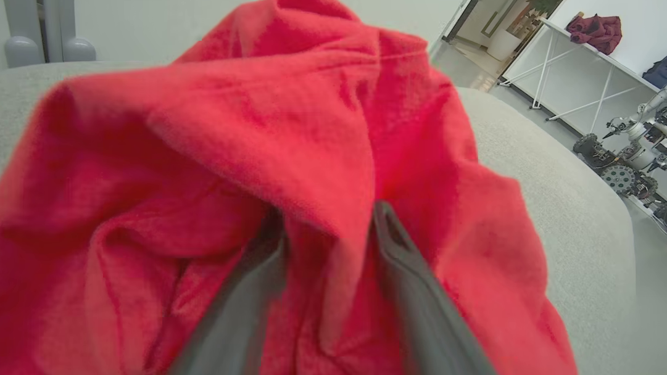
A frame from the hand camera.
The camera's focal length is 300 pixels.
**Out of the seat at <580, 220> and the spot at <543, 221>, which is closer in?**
spot at <543, 221>

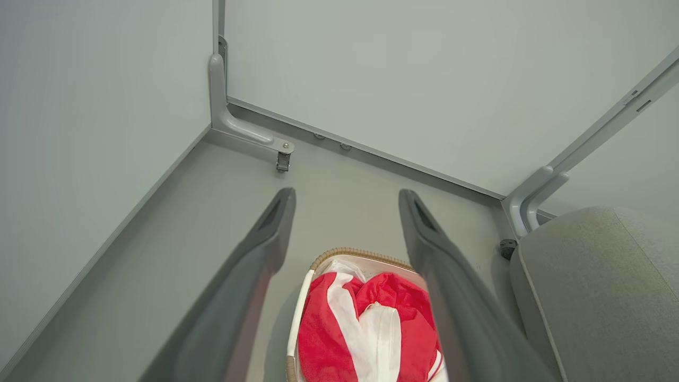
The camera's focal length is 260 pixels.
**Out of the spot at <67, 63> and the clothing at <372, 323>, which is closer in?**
spot at <67, 63>

